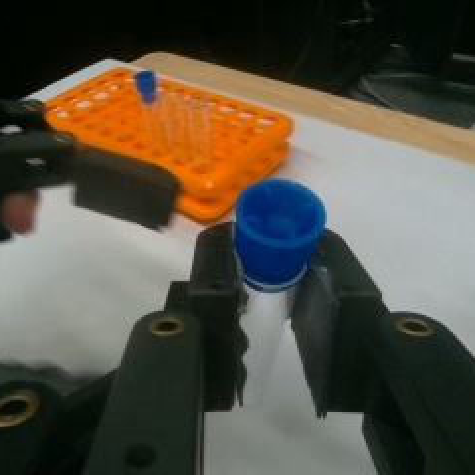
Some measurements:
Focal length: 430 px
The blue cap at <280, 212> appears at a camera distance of 7.4 cm.
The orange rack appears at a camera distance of 43.4 cm.
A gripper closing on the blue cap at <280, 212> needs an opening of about 1.3 cm.
